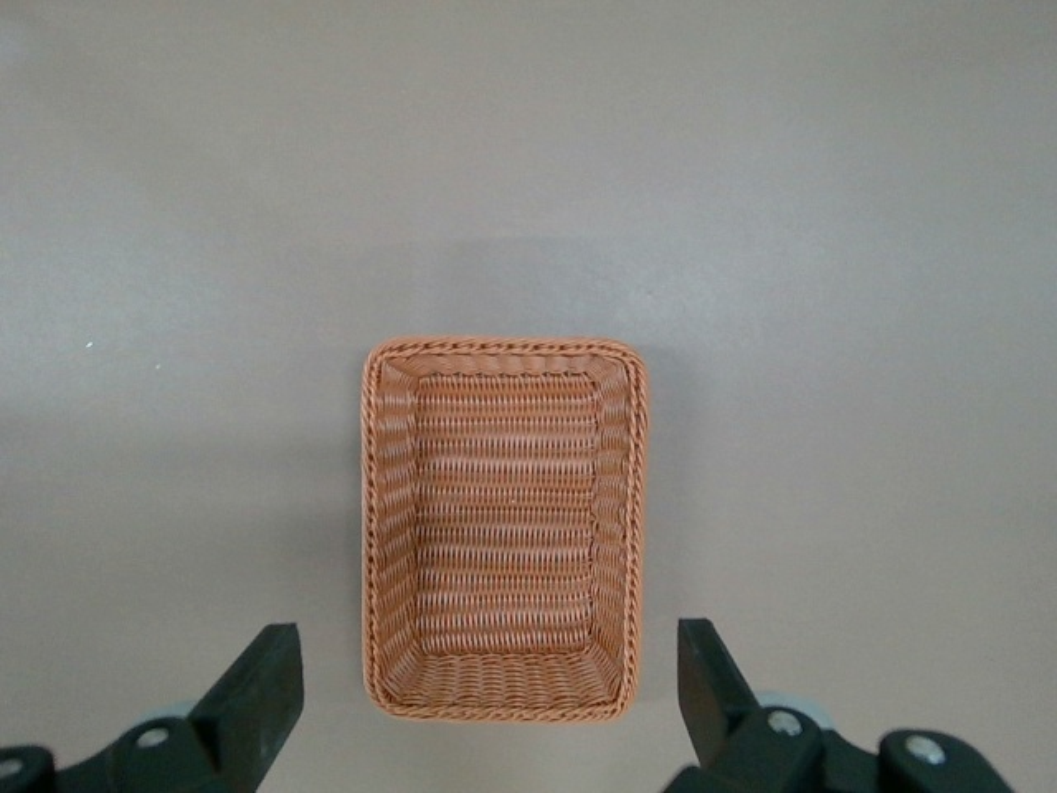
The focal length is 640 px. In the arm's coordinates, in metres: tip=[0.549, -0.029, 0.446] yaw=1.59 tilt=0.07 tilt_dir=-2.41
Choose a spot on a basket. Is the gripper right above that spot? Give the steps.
Basket: at (504, 445)
Going straight down, the gripper lands at: (538, 433)
Offset right in the picture ≈ -0.032 m
Offset up in the picture ≈ -0.011 m
Picture right, in the arm's axes = (cos(yaw), sin(yaw)) = (cos(1.59), sin(1.59)) = (-0.019, 1.000)
Picture up, in the arm's axes = (-sin(yaw), cos(yaw)) = (-1.000, -0.019)
Move = offset right · picture right + offset up · picture up = -0.032 · (-0.019, 1.000) + (-0.011) · (-1.000, -0.019) = (0.012, -0.032) m
New position = tip + move = (0.549, -0.029) + (0.012, -0.032) = (0.561, -0.061) m
Length of the move = √(0.012² + (-0.032)²) = 0.034 m
Lined up (within 0.02 m)? 0.034 ≥ 0.02, so no
